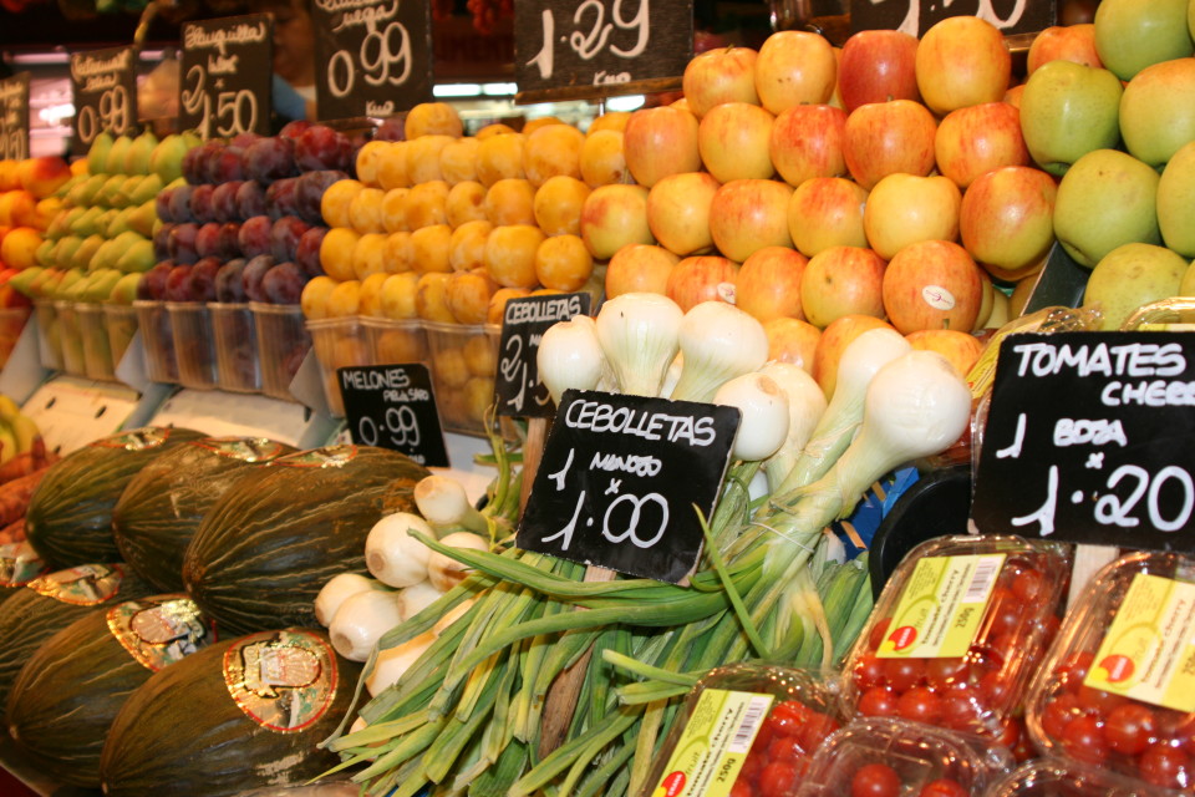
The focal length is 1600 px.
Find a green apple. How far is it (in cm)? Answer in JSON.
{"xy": [1105, 206], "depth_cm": 112.1}
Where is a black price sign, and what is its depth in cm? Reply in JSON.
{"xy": [629, 482], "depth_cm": 101.8}
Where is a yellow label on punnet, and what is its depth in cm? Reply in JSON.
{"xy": [941, 607], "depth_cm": 85.9}
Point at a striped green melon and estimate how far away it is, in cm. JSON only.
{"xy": [293, 533], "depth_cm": 137.0}
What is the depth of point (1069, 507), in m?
0.873
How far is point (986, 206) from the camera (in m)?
1.207
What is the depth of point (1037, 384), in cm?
90.6
